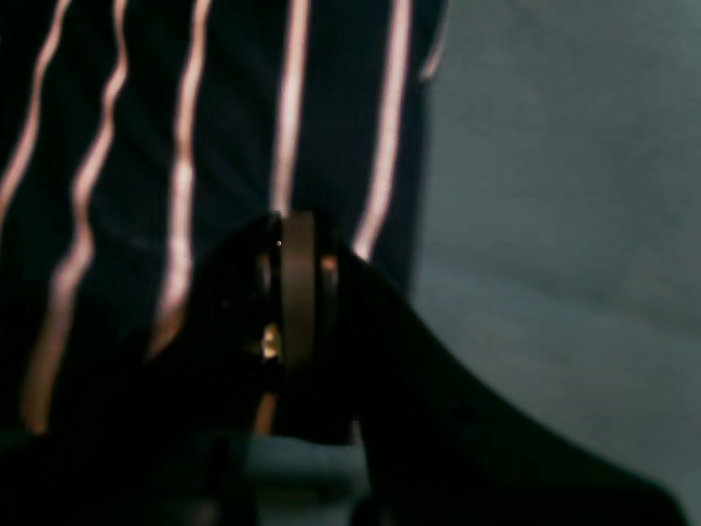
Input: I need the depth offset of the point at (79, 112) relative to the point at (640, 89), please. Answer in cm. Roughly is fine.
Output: About 3 centimeters further away.
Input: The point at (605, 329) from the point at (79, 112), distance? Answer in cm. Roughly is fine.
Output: Straight line: 23 centimeters.
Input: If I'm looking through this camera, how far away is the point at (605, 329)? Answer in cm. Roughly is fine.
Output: I'd estimate 14 centimeters.
